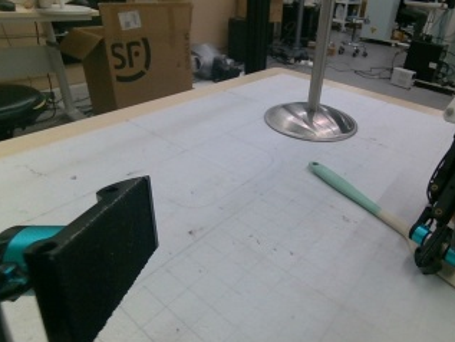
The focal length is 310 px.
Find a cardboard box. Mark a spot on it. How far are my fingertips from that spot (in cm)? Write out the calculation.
Where the fingertips would meet: pixel (299, 193), depth ≈ 11.4 cm
Cardboard box: pixel (132, 52), depth ≈ 155.3 cm
Ahead = object depth − fingertip depth = 155.3 − 11.4 = 143.9 cm
Right of the fingertips ≈ -71.2 cm
Down from the fingertips ≈ -60.9 cm
Straight-line distance = √(ahead² + right² + down²) = √(143.9² + (-71.2)² + (-60.9)²) = 171.7 cm
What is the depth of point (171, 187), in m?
0.330
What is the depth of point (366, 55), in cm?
400.0
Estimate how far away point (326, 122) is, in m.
0.494
